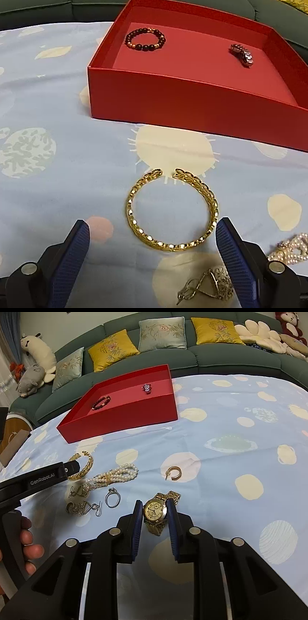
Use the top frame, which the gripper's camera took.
- How far from the camera would you say pixel [204, 88] is, in millimetres? No need to be exact. Answer in a sentence.
- Pixel [204, 88] sits about 149 mm away.
- How far is the red tray at [199, 105] from where the picture was taken, in millimetres? No need to be exact. Answer in a sentence.
- Its depth is about 162 mm.
- Find the depth of pixel [55, 44]. Answer in millimetres. No need to be exact. Tell me briefly.
- Estimated at 255 mm.
- Could you check which is nearer to the camera, pixel [109, 289] or pixel [203, 105]? Answer in a sentence.
- The closer one is pixel [109, 289].
- the depth at pixel [60, 56], in millimetres? No need to be exact. Answer in a sentence.
- I'd estimate 235 mm.
- Need to know the nearer one: pixel [37, 51] or pixel [161, 121]. Tell me briefly.
- Pixel [161, 121], I think.
- What's the straight distance from pixel [37, 51] over to the red tray at [199, 105], in millimetres? No need to be exact. Answer in a sentence.
- It's about 226 mm.
- how far is pixel [109, 289] from pixel [203, 105] in real life
Answer in millimetres. No need to be exact. Tell me briefly.
- Roughly 138 mm in a straight line.
